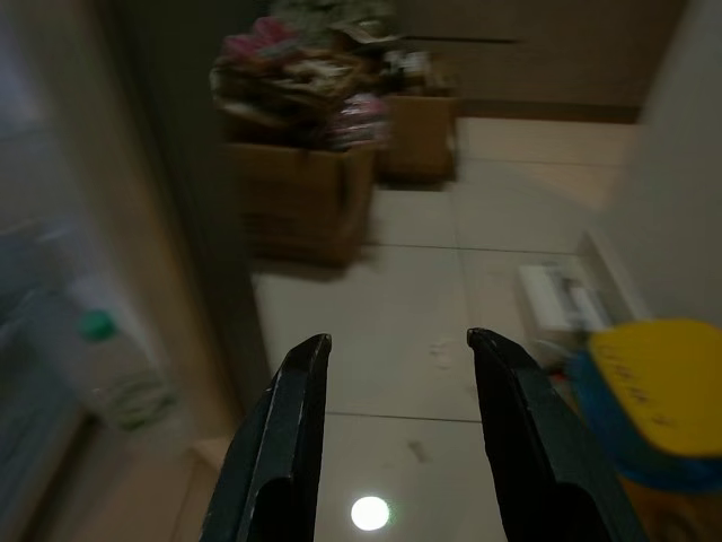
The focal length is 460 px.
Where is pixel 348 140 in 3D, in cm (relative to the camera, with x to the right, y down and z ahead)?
(-2.7, -30.1, 110.7)

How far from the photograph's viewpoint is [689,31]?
929 millimetres

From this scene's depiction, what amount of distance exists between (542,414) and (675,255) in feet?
3.447

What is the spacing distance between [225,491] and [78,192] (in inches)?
12.73

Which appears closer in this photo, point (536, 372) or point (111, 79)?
point (536, 372)

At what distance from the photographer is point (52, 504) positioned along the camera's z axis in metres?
0.829

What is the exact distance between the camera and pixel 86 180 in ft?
1.029

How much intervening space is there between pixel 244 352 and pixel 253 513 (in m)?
0.413

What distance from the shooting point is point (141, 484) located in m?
0.854

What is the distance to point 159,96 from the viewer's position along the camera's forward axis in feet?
0.932

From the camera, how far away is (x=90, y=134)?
28.9 centimetres

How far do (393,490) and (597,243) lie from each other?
84.0 cm

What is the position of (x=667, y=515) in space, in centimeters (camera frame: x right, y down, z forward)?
(55.8, 45.3, 82.4)

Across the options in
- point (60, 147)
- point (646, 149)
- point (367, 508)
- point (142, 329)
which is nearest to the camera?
point (60, 147)

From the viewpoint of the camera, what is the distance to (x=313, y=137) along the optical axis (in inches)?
42.75

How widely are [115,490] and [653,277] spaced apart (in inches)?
46.20

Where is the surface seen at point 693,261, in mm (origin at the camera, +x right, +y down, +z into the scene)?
(649, -7, 881)

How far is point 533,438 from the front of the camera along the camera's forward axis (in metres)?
0.071

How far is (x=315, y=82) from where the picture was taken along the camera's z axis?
1107mm

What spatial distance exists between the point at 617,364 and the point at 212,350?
640 mm

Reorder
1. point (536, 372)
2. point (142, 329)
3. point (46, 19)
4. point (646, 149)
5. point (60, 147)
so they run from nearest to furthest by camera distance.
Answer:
point (536, 372) → point (46, 19) → point (60, 147) → point (142, 329) → point (646, 149)

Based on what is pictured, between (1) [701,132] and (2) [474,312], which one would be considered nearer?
(1) [701,132]

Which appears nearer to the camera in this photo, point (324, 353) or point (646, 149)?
point (324, 353)
